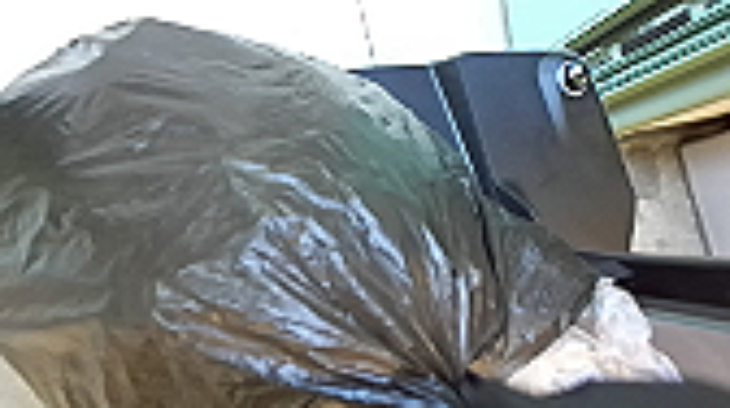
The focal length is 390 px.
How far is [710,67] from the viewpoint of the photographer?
707 mm

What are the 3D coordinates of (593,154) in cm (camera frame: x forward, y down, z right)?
(57.9, -7.4, 33.6)

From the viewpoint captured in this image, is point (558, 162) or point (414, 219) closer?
point (414, 219)

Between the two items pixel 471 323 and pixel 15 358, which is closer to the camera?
pixel 471 323

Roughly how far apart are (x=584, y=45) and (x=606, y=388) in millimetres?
955

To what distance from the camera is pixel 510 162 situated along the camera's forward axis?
1.749 ft

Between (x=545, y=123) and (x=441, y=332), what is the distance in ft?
1.70

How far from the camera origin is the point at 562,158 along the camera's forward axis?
0.56m

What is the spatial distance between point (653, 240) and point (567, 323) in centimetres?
111.7

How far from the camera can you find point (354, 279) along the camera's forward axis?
0.418ft

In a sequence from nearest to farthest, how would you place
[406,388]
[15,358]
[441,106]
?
[406,388] → [15,358] → [441,106]

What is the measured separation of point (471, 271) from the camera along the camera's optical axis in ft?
0.44

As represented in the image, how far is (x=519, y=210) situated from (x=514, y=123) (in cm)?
12.5

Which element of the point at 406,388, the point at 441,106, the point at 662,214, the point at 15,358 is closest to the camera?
the point at 406,388

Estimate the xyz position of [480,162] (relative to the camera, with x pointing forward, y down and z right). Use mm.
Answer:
(515, -54, 150)

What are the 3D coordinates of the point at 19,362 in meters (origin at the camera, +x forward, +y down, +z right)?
(0.181, 0.073, -0.159)

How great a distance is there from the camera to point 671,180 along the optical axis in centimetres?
108.3

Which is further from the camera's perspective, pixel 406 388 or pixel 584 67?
pixel 584 67

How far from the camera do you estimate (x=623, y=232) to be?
578 millimetres

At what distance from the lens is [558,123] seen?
0.57 m

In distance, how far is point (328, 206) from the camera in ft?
0.46

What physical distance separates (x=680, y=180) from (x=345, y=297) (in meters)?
1.31

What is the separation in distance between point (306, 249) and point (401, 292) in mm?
35
